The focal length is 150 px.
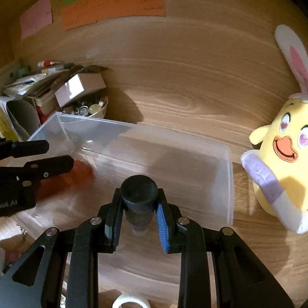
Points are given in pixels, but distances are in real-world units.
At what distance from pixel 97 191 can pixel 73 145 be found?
0.353 ft

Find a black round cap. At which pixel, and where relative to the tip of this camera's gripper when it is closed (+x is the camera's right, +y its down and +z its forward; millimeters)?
[138, 189], offset (3, -15, -29)

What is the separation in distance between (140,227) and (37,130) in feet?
0.636

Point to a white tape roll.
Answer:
(130,299)

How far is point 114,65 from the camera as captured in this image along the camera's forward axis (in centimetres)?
22.9

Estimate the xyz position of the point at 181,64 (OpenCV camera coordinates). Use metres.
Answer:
(0.048, -0.142, 0.201)

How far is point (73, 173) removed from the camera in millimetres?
153

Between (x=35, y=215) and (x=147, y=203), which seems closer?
(x=147, y=203)

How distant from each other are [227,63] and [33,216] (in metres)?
0.379

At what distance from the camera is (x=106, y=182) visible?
0.663 ft

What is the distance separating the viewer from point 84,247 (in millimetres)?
50

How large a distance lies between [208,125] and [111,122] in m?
0.182

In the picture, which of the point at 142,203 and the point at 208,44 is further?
the point at 208,44

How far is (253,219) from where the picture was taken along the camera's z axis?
168 millimetres

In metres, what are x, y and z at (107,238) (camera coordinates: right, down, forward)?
(-0.023, 0.044, 0.064)

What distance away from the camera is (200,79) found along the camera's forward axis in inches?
8.25

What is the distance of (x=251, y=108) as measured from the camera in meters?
0.209

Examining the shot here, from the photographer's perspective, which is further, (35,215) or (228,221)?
(35,215)

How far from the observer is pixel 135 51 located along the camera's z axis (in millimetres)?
201
